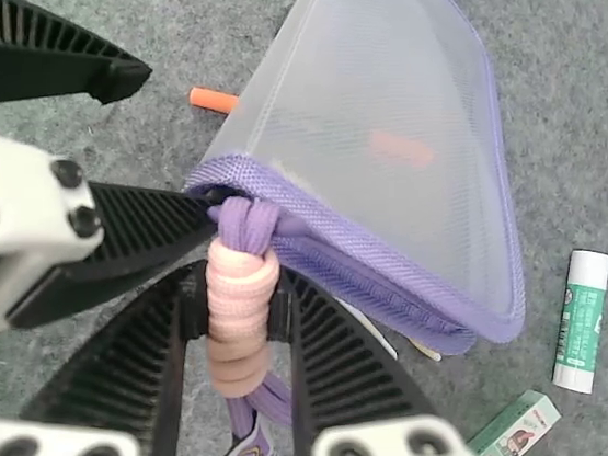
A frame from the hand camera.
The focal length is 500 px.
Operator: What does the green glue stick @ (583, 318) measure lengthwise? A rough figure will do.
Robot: Approximately 3 inches
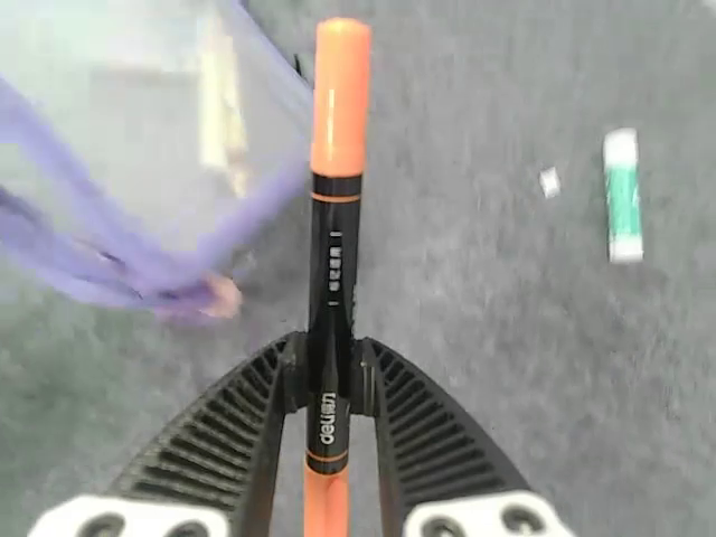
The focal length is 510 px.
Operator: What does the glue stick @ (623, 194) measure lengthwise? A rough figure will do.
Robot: Approximately 4 inches
